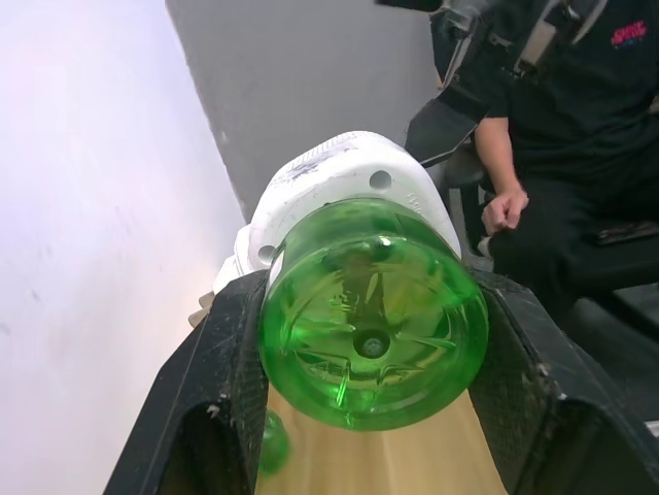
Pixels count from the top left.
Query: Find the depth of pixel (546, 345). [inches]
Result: 2.5 inches
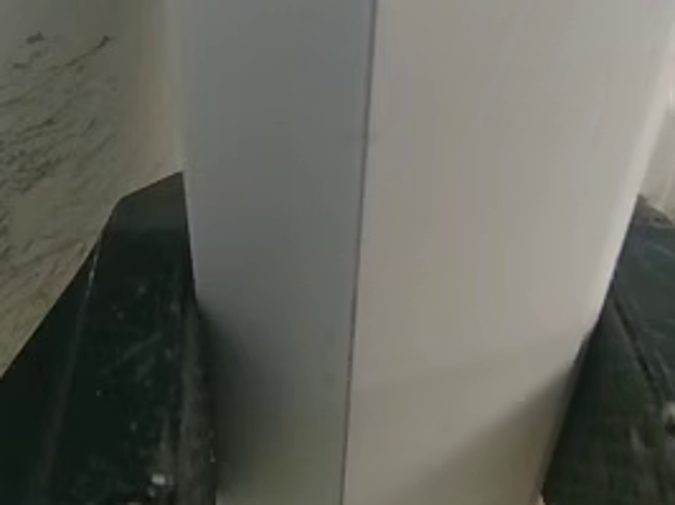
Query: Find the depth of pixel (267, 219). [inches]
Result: 2.4 inches
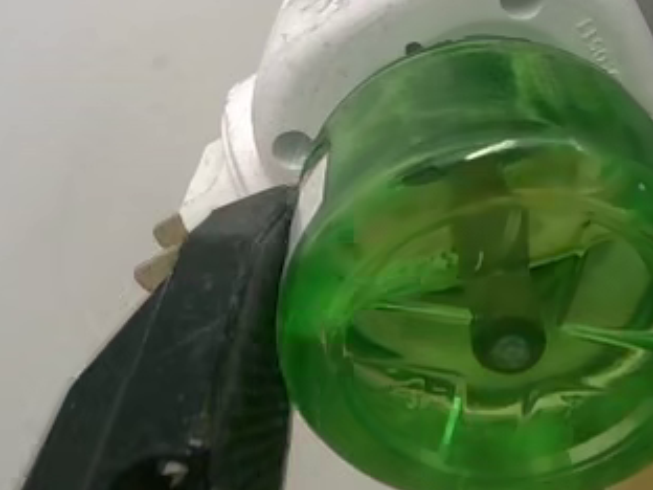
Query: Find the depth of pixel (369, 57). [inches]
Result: 3.8 inches
